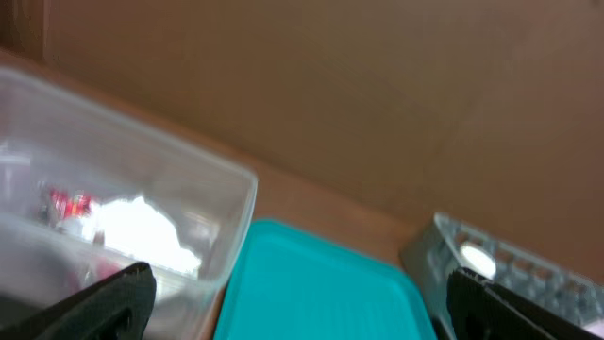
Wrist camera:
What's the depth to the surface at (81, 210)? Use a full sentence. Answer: The distance between the lens and the surface at (81, 210) is 29.6 cm.
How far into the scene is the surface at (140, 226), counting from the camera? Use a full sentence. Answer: In camera coordinates, the surface at (140, 226) has a depth of 33.3 cm.
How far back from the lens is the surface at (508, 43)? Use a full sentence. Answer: Looking through the camera, the surface at (508, 43) is about 53.4 cm away.
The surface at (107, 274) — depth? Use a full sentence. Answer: The distance between the lens and the surface at (107, 274) is 22.7 cm.
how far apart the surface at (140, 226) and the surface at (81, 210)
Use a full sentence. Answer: The 3D distance between the surface at (140, 226) and the surface at (81, 210) comes to 5.8 cm.
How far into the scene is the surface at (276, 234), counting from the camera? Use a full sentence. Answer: Judging by eye, the surface at (276, 234) is 47.4 cm from the camera.
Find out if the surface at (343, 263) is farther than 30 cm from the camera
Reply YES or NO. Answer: YES
